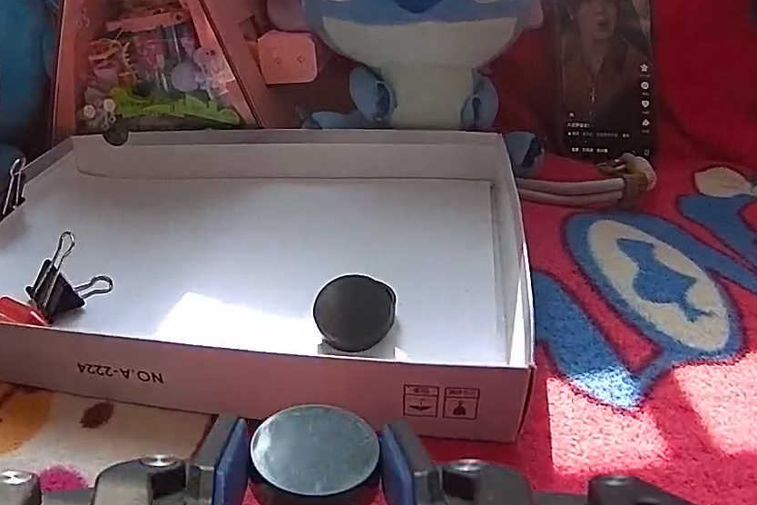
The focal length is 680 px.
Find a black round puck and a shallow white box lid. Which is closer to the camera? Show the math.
Black round puck: at (312, 459), depth: about 11.9 cm
Shallow white box lid: at (217, 237), depth: about 37.1 cm
Comparison: 11.9 < 37.1
Closer: black round puck
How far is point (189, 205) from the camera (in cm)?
40.7
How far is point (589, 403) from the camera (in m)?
0.244
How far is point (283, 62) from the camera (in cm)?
44.0
